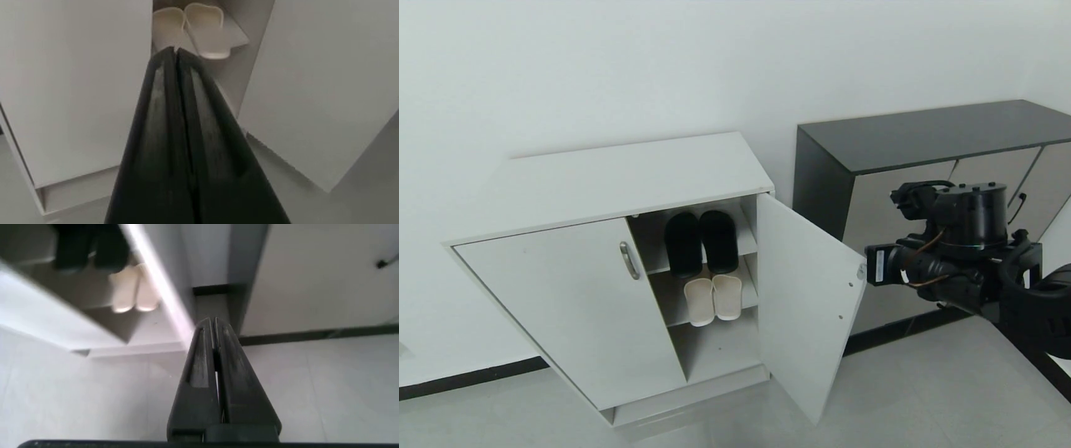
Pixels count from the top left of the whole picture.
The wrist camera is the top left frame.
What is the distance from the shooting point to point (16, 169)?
2.850 ft

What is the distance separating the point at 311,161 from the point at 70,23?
0.59 m

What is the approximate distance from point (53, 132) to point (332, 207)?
2.208 feet

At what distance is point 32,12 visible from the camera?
416 mm

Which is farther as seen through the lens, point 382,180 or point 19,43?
point 382,180

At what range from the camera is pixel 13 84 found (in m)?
0.48

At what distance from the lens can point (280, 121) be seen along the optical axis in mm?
804

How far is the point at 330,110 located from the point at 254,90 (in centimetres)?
14.2

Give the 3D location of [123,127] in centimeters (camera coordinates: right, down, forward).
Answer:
(-13.9, 2.8, 68.0)

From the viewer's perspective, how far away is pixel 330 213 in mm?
951

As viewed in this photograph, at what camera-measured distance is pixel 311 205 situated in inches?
37.43

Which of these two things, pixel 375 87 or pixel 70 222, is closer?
pixel 375 87

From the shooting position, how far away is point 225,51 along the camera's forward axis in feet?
2.31

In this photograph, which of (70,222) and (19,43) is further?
(70,222)

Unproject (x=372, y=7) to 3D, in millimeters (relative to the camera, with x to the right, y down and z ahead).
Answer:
(239, -148, 563)

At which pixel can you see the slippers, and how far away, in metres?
(198, 32), 0.732 metres

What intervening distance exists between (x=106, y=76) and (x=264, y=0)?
305 mm

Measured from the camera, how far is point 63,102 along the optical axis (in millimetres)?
559
